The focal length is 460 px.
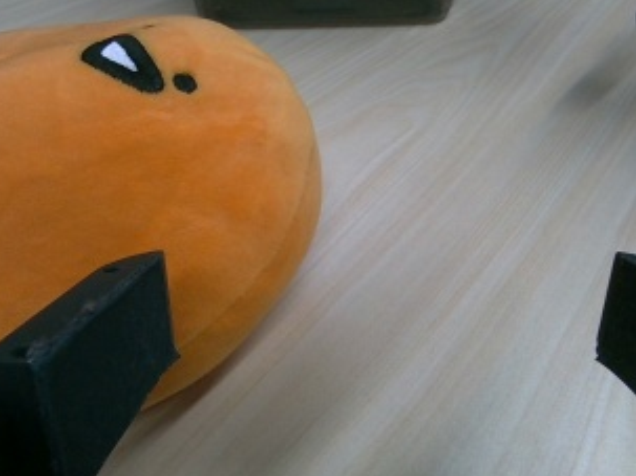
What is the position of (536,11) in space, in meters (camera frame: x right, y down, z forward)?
(0.182, -0.190, 0.368)

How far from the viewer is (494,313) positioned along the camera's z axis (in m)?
0.188

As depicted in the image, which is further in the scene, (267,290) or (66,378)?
(267,290)

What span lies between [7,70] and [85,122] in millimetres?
22

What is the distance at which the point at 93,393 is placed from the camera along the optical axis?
0.214 ft

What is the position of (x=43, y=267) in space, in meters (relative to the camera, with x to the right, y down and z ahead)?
(-0.061, 0.007, 0.105)

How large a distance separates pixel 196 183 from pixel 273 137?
26 millimetres

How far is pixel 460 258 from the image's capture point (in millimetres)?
206

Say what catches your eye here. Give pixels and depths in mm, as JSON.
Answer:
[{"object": "toy", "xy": [57, 183], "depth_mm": 103}]

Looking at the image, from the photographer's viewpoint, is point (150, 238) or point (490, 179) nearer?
point (150, 238)

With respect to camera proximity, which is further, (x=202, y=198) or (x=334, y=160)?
(x=334, y=160)

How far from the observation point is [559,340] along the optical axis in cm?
17.9

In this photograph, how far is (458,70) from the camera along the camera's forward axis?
309 mm

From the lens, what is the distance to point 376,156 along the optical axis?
0.252 m

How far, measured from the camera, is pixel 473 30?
346 mm

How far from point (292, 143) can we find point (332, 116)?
0.151m

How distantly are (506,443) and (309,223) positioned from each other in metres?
0.103

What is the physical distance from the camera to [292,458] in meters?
0.153
